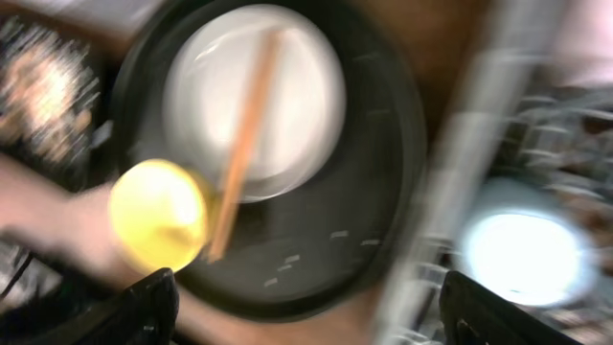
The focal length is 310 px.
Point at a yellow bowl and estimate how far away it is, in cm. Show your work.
Position in the image: (156, 202)
Edges: (139, 164), (180, 268)
Size in pixels = sqrt((180 - 139)^2 + (268 - 164)^2) = 112 px
True size: about 12.0 cm
Depth = focal length * true size / size in pixels = 310 * 12.0 / 112 = 33.2 cm
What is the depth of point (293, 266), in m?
0.332
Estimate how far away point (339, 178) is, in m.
0.305
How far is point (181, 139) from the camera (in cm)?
36.8
